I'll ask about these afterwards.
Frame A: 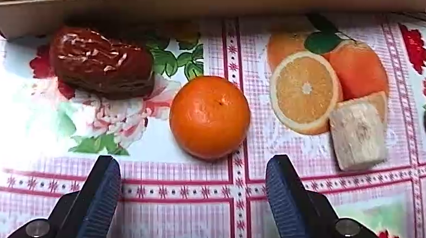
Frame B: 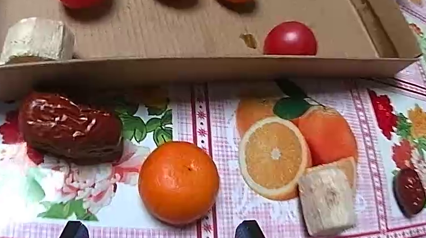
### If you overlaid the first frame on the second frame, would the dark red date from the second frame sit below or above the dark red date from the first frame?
below

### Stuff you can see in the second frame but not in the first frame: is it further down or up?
up

